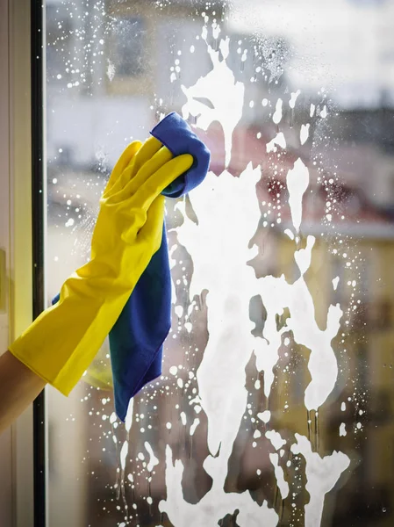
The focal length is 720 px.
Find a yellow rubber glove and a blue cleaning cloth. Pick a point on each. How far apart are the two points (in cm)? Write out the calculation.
Yellow rubber glove: at (104, 269), depth ≈ 73.5 cm
Blue cleaning cloth: at (153, 284), depth ≈ 78.9 cm
Difference in the image plane ≈ 4.9 cm
Depth difference = 78.9 - 73.5 = 5.4 cm
Distance = √(difference in the image plane² + depth difference²) = √(4.9² + 5.4²) = 7.3 cm
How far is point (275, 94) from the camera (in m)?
0.859
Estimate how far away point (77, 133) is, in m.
0.875
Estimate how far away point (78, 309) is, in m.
0.725
